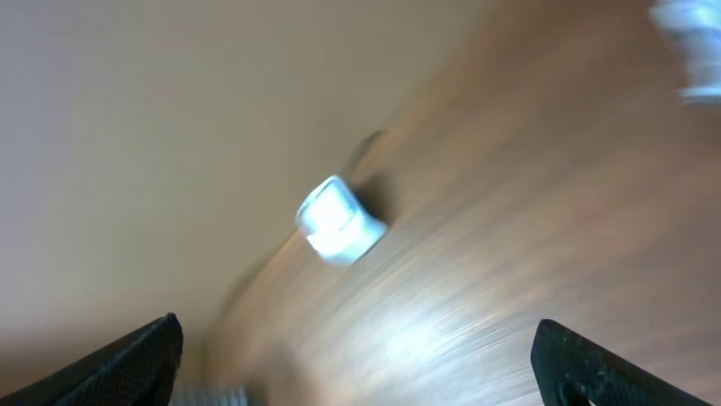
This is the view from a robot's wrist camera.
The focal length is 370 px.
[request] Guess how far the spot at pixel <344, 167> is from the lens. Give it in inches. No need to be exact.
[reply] roughly 29 in
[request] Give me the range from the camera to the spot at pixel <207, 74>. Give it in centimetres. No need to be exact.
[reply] roughly 50 cm
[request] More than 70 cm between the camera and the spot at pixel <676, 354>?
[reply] no
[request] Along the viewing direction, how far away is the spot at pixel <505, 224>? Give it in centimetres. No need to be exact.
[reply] roughly 47 cm
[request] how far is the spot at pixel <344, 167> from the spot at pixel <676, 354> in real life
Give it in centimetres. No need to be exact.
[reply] roughly 55 cm
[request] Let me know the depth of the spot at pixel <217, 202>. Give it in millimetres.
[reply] roughly 707 mm
